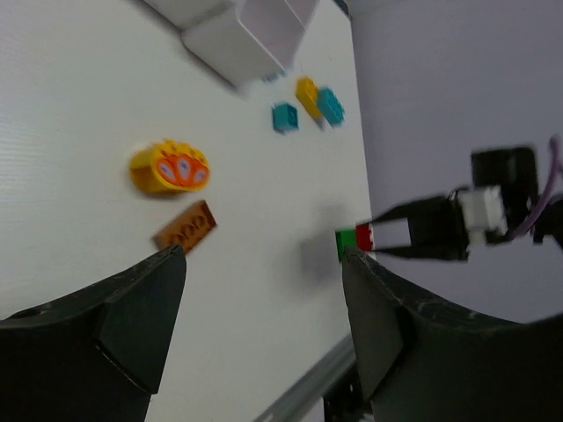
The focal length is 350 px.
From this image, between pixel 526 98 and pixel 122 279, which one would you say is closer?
pixel 122 279

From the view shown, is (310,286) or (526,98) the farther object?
(526,98)

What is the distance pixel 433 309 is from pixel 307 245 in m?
0.454

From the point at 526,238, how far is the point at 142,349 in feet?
2.619

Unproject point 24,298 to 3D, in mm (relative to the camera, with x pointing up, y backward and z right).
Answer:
(-53, -214, -157)

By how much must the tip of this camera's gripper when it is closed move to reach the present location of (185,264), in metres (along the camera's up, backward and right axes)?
(-0.005, -0.004, -0.034)

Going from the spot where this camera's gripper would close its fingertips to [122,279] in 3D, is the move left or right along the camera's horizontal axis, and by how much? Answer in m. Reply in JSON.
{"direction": "left", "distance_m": 0.040}

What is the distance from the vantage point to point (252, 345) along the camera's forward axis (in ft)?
1.316

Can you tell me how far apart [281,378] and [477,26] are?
0.779 m

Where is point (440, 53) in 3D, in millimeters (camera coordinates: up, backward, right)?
(355, -752, 363)

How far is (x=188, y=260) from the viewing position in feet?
1.080

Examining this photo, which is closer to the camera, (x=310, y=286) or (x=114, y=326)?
(x=114, y=326)

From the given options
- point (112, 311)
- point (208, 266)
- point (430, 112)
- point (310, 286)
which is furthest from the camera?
point (430, 112)

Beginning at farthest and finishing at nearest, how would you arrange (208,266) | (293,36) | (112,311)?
1. (293,36)
2. (208,266)
3. (112,311)

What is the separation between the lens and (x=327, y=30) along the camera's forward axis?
0.672 m

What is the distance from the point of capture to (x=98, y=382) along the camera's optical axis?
78 millimetres

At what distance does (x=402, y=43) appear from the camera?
79.3cm

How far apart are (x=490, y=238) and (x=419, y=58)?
1.917 ft

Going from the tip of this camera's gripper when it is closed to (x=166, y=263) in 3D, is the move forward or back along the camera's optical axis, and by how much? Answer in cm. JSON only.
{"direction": "back", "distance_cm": 2.5}

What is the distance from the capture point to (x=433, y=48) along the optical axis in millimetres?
759

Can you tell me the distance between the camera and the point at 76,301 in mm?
85

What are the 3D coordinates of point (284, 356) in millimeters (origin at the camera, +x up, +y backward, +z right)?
(-188, -456, 13)

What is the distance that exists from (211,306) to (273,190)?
18.0cm

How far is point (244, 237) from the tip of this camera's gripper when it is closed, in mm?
257

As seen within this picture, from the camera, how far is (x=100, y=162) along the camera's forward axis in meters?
0.263

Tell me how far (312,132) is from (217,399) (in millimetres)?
416

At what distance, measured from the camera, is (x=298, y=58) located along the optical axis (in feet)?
1.818
